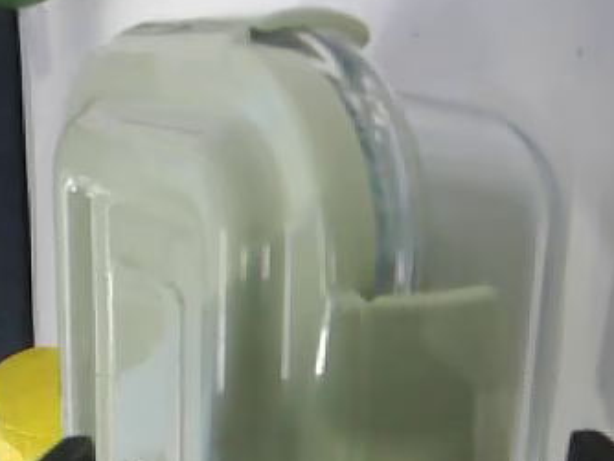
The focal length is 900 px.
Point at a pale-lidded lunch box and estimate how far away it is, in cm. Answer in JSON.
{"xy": [307, 256], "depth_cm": 10.3}
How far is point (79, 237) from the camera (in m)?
0.162
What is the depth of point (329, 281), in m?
0.101
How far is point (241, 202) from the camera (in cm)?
10.7
